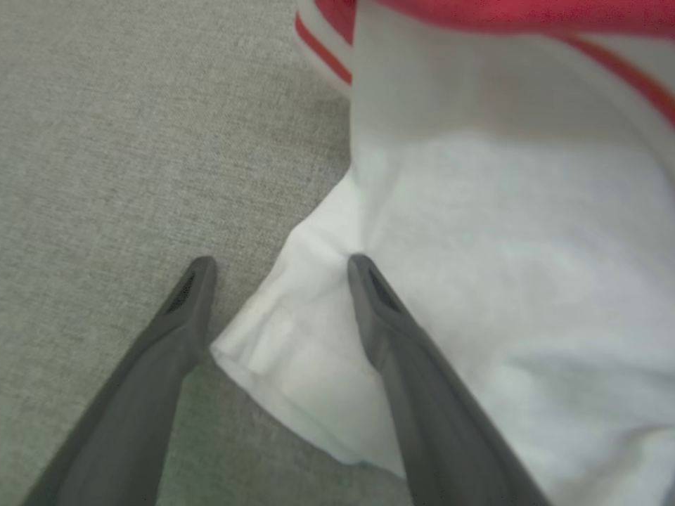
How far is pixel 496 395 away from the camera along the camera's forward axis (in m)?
0.091

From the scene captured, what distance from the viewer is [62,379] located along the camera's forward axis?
0.089 m

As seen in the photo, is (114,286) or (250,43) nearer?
(114,286)

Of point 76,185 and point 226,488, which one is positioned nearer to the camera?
point 226,488

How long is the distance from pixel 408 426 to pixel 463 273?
0.047 metres

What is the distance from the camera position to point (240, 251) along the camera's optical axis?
4.04 inches

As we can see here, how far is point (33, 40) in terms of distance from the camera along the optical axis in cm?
12.9

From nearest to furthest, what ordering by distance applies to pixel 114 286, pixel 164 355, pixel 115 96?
pixel 164 355 < pixel 114 286 < pixel 115 96

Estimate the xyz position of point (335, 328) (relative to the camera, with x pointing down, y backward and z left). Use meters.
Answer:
(0.020, -0.095, 0.001)

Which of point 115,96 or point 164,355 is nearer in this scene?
point 164,355

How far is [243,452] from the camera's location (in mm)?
88

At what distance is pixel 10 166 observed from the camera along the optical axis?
10.7 cm

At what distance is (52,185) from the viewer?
0.346ft

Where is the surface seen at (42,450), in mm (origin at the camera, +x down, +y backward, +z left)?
(55, -84, 81)

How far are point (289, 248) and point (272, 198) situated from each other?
0.063ft

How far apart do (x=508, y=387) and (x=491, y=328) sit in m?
0.015

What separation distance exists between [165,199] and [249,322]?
5.0cm

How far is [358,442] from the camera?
0.088 m

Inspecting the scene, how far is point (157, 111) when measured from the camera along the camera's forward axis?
117 mm

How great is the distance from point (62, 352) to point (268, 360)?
6.2 cm

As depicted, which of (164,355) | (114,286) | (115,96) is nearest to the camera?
(164,355)

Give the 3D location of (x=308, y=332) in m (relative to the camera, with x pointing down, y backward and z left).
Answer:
(0.021, -0.094, 0.008)

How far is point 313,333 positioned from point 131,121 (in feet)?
0.328
